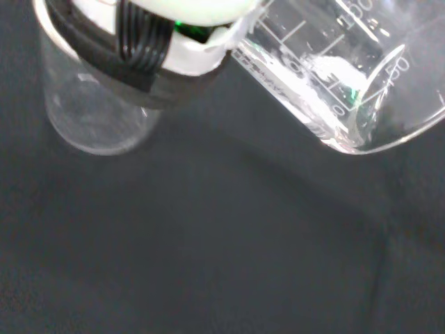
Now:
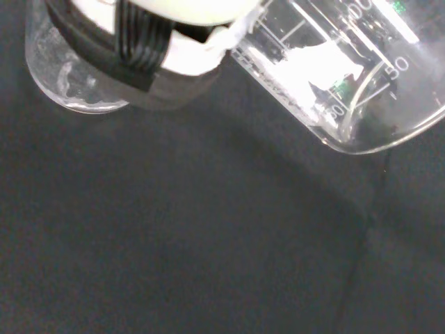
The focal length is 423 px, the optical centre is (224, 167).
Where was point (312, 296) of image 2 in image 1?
[339, 308]
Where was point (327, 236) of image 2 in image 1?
[347, 248]
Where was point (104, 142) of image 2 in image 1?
[124, 179]
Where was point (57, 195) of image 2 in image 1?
[85, 231]
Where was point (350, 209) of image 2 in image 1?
[368, 220]
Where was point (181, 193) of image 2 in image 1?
[198, 218]
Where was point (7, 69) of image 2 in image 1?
[34, 125]
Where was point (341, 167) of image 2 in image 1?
[353, 179]
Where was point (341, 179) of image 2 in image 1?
[355, 191]
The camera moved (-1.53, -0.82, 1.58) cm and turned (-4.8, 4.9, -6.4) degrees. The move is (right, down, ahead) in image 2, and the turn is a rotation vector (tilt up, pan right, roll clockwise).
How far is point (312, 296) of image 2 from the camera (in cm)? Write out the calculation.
Same point in image 1: (339, 308)
Lens distortion: small
Corrected for the turn = (339, 308) rotated by (4.8, -4.9, 6.4) degrees = (285, 277)
Shift in x = 285 - 312 = -27 px
Pixels from centre = 285 - 224 = 61 px
Depth = (focal length * move right - pixels from centre * move ahead) / shift = (423 * (-1.53) - 61 * 1.58) / (-27) = (-647.19 - 96.38) / (-27) = -743.57 / (-27) = 27.5 cm
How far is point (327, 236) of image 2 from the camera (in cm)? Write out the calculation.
Same point in image 1: (347, 248)
Lens distortion: small
Corrected for the turn = (347, 248) rotated by (4.8, -4.9, 6.4) degrees = (300, 221)
Shift in x = 300 - 327 = -27 px
Pixels from centre = 300 - 224 = 76 px
Depth = (focal length * move right - pixels from centre * move ahead) / shift = (423 * (-1.53) - 76 * 1.58) / (-27) = (-647.19 - 120.08) / (-27) = -767.27 / (-27) = 28.4 cm
